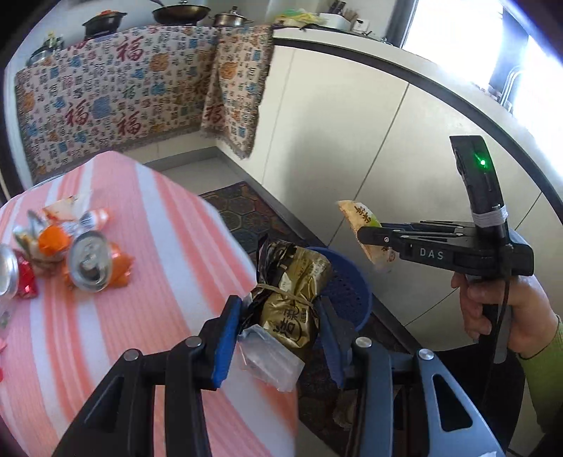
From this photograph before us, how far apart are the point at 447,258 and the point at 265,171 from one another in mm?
859

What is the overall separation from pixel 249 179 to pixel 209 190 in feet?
0.68

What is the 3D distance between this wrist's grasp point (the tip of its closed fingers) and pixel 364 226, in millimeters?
102

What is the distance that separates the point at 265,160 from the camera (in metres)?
0.86

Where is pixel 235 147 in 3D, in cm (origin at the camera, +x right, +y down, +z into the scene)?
(-20.5, -45.2, 94.4)

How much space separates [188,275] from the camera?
0.20 meters

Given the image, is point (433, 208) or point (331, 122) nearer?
point (433, 208)

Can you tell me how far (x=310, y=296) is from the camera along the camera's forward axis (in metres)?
0.11

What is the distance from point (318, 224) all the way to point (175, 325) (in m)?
0.66

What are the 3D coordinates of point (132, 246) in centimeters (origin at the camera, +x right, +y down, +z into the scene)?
(-16.0, 0.4, 19.8)

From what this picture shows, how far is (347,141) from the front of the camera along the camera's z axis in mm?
542

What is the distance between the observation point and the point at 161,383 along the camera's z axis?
6.1cm

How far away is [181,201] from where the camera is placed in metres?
0.26

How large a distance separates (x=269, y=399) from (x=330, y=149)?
2.080ft

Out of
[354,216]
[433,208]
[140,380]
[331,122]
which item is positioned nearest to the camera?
[140,380]

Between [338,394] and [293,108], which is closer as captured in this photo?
[338,394]

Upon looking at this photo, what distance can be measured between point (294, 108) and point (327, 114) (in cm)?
14.2

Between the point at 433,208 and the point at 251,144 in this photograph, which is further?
the point at 251,144

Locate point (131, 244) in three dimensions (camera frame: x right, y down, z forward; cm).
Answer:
(-16.3, 0.1, 19.9)

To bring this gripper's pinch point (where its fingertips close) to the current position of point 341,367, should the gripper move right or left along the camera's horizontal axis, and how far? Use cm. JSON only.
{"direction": "right", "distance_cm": 2.2}

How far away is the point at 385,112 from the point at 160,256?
55.7 centimetres

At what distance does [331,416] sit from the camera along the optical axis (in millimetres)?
455

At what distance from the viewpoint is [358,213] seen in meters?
0.19

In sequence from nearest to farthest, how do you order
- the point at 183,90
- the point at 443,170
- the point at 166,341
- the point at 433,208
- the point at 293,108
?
the point at 166,341, the point at 443,170, the point at 433,208, the point at 293,108, the point at 183,90

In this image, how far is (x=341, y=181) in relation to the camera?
2.022 feet

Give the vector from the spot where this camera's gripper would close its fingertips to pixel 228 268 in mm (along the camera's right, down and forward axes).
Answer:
(-50, -8, 86)

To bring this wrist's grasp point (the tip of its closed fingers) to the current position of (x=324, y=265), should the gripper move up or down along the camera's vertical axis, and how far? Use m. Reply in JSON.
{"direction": "up", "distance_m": 0.022}
